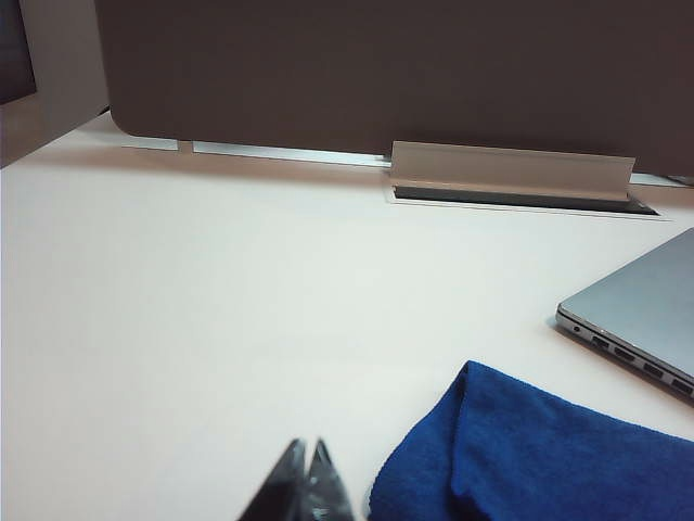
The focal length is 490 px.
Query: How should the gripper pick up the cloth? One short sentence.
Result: Pinch a raised fold or edge of the cloth between the fingertips and lift gently.
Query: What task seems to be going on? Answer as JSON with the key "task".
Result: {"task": "picking up or folding a cloth on a table"}
Query: Along the gripper's pointing direction, how far is the fingertip plane from the blue rag near (x=542, y=456)?
Result: 0.13 m
Query: The blue rag near (x=542, y=456), relative to the gripper: left side or right side?
Result: right
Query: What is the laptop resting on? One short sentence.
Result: The laptop is resting on the white tabletop.
